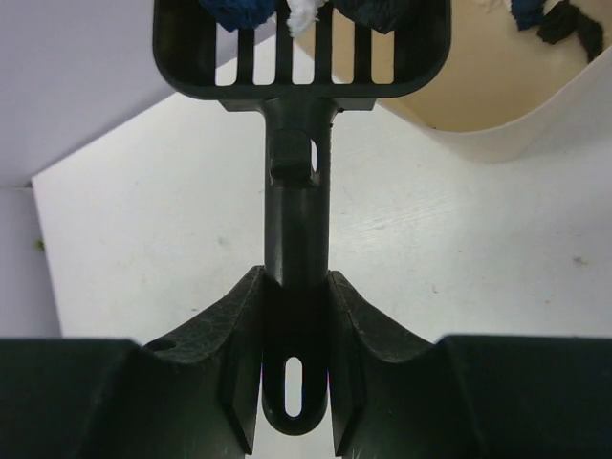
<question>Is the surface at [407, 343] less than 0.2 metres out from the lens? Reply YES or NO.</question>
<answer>YES</answer>
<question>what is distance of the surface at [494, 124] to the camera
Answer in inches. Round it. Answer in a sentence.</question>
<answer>The z-distance from the camera to the surface at [494, 124] is 16 inches.</answer>
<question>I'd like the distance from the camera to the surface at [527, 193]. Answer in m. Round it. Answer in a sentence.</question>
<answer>From where the picture was taken, the surface at [527, 193] is about 0.39 metres away.</answer>
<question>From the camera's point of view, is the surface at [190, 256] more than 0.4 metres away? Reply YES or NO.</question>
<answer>YES</answer>
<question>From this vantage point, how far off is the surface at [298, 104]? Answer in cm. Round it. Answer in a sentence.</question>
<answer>Seen from the camera, the surface at [298, 104] lies at a depth of 12 centimetres.</answer>
